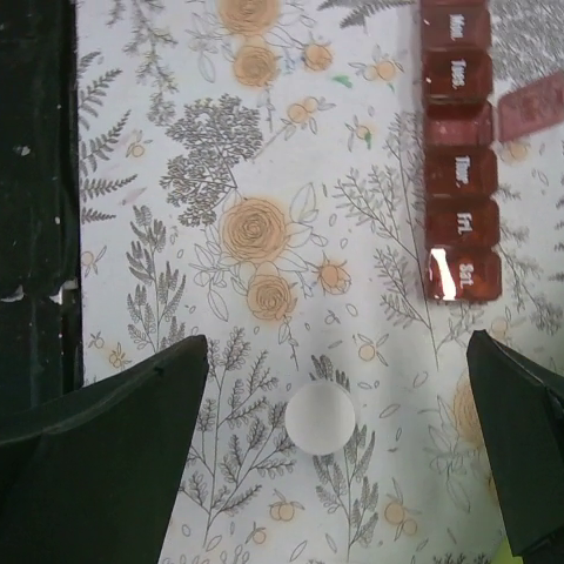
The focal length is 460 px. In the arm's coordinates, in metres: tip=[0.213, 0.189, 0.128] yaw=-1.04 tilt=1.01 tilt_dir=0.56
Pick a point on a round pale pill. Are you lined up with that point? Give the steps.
Round pale pill: at (320, 416)
Going straight down, the gripper lands at: (349, 349)
Error right in the image ≈ -0.015 m
Error up in the image ≈ -0.036 m
Image right, in the arm's axes = (cos(yaw), sin(yaw)) = (cos(-1.04), sin(-1.04)) = (0.506, -0.862)
Image up, in the arm's axes = (-sin(yaw), cos(yaw)) = (0.862, 0.506)
Move = error right × image right + error up × image up = -0.015 × (0.506, -0.862) + (-0.036) × (0.862, 0.506) = (-0.039, -0.005) m
New position = tip + move = (0.213, 0.189) + (-0.039, -0.005) = (0.174, 0.184) m
Distance to move = √((-0.039)² + (-0.005)²) = 0.039 m
Lined up (within 0.02 m)? 0.039 ≥ 0.02, so no
